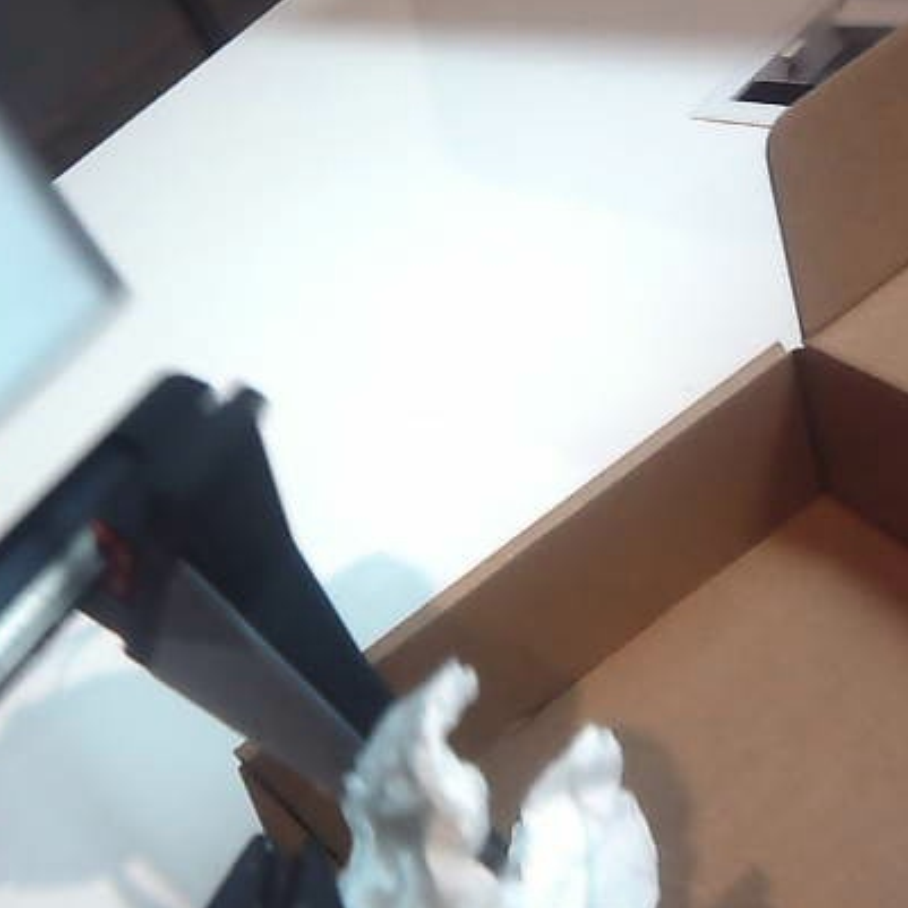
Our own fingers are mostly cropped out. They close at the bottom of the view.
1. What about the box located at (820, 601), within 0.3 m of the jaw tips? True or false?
True.
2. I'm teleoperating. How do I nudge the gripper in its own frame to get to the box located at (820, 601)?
Right by 0.128 m, down by 0.099 m and forward by 0.170 m.
